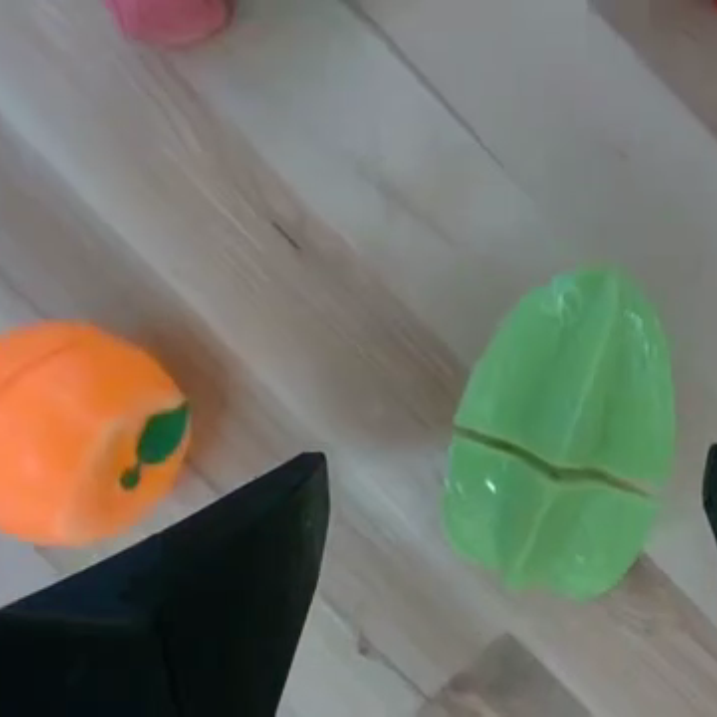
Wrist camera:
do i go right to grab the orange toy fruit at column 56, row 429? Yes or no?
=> No
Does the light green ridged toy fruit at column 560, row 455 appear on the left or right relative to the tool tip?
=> Right
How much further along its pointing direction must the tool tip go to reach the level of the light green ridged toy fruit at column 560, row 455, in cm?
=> Approximately 2.6 cm
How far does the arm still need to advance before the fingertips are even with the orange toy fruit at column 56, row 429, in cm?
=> Approximately 3.0 cm
